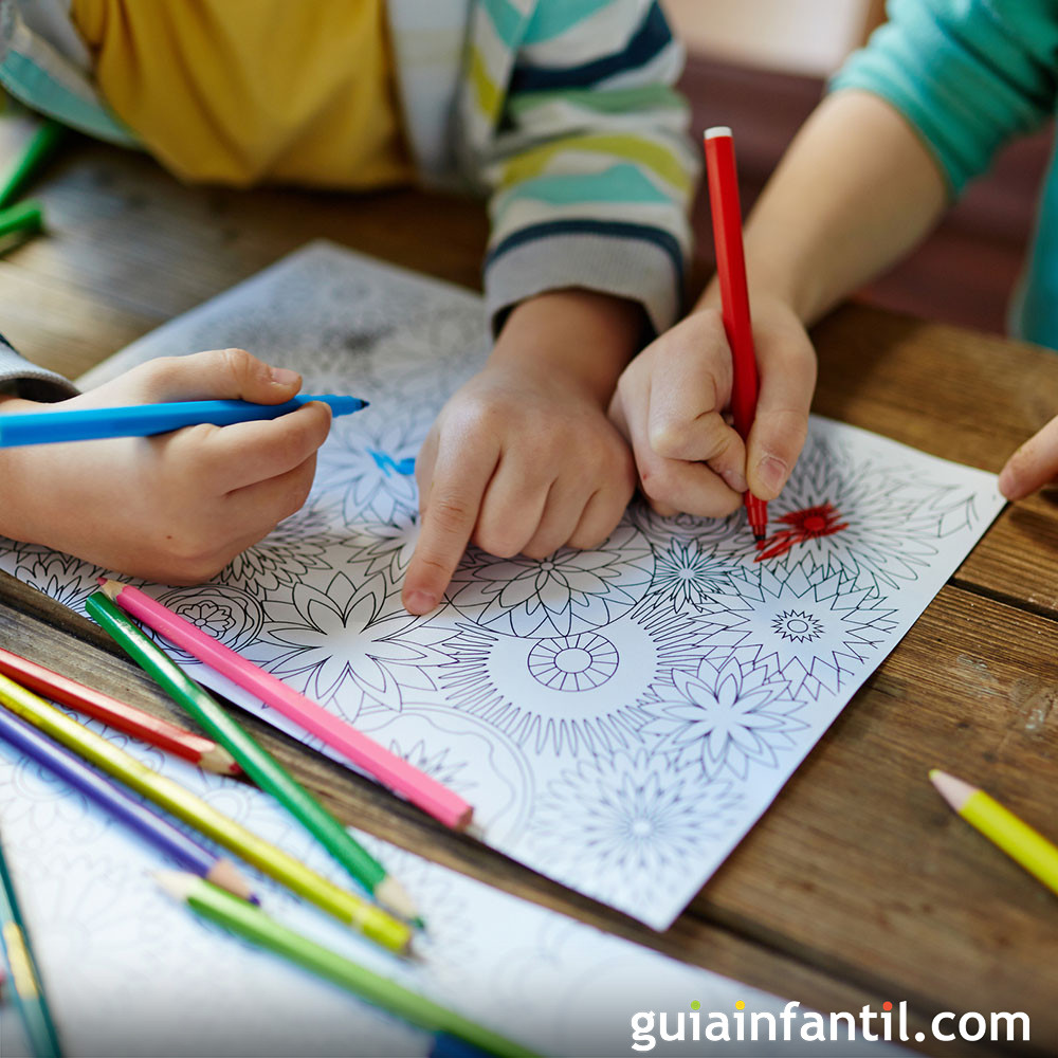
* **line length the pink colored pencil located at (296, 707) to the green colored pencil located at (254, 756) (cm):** 2
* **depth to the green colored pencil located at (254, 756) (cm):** 47
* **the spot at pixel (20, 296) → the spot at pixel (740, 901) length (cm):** 44
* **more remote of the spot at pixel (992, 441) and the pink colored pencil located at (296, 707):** spot at pixel (992, 441)
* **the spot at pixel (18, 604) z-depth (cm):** 53
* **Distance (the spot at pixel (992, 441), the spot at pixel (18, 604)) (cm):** 39
